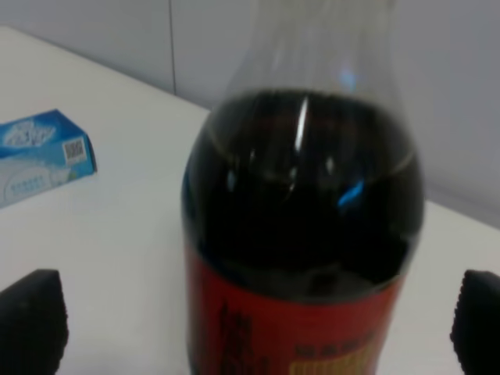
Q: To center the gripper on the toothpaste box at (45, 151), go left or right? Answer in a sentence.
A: In the photo, the toothpaste box is found to the left of the gripper.
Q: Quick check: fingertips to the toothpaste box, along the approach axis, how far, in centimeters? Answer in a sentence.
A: The approach-axis offset between the TCP and the toothpaste box is 27.1 centimetres.
